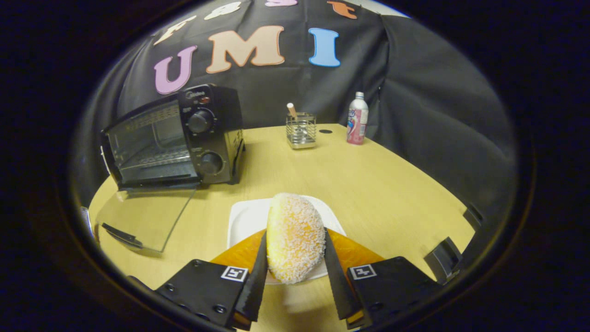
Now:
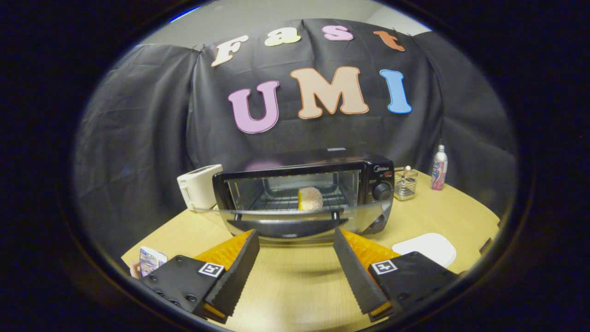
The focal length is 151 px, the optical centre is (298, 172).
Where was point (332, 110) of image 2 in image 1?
[241, 63]
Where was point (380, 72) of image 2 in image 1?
[310, 29]
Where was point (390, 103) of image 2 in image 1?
[313, 56]
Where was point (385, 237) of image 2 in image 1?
[239, 191]
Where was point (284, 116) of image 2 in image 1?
[196, 74]
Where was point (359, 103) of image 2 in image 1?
[274, 55]
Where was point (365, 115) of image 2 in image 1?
[280, 67]
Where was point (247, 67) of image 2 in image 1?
[178, 39]
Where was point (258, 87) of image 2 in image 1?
[178, 54]
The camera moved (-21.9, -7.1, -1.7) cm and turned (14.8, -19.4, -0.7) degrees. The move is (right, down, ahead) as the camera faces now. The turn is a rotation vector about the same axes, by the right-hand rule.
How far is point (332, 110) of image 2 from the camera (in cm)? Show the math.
Match in image 1: (241, 63)
Lens distortion: too large to triangulate
Depth ≈ 64.9 cm
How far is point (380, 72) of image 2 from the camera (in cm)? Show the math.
Match in image 1: (310, 29)
Lens distortion: too large to triangulate
Depth ≈ 52.8 cm
